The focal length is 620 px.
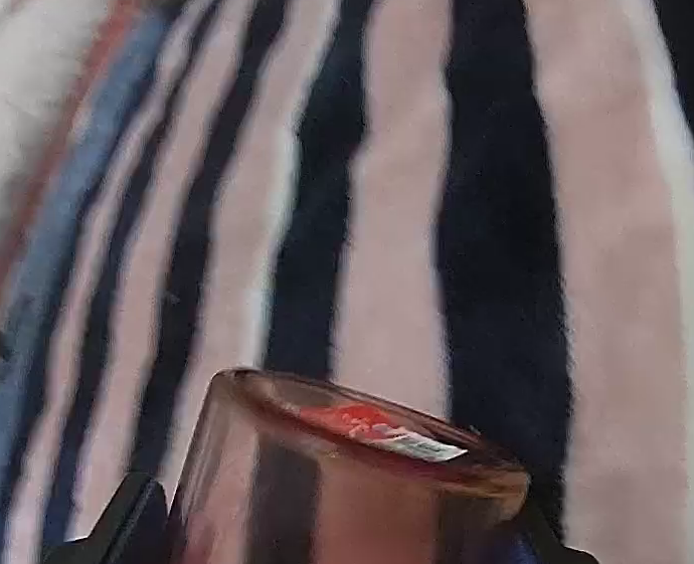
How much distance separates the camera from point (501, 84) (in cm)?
17.7

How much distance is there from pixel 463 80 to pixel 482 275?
0.235 feet

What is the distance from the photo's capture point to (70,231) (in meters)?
0.362

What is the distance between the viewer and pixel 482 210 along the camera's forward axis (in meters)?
0.162

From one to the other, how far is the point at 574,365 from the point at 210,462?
0.081m

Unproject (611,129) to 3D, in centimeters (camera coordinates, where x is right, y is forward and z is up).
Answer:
(6.7, 14.4, 4.0)

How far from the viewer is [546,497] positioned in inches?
4.75

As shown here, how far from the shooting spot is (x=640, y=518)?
105 mm

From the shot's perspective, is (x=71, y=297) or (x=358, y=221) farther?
(x=71, y=297)

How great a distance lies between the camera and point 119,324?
26.9cm

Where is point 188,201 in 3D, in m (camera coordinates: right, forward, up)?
(-0.072, 0.275, 0.037)

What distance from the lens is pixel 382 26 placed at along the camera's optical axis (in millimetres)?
236

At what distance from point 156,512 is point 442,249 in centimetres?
10.0

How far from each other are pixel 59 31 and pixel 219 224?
37.2cm

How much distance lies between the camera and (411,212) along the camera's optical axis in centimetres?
17.9

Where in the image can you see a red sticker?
(376, 425)

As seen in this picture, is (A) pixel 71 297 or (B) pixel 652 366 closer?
(B) pixel 652 366

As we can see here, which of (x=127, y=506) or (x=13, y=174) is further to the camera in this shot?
(x=13, y=174)
